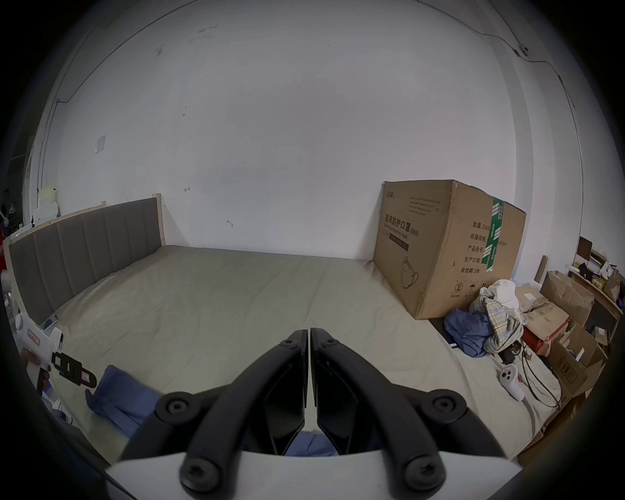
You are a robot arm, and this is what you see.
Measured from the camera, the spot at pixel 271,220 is 109.2 centimetres away.
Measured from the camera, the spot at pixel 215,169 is 98.5 centimetres away.
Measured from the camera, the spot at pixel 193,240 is 112.5 centimetres away.
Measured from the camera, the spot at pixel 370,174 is 100.4 centimetres away.
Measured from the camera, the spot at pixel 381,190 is 103.4 centimetres away.
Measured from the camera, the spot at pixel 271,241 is 113.4 centimetres away.
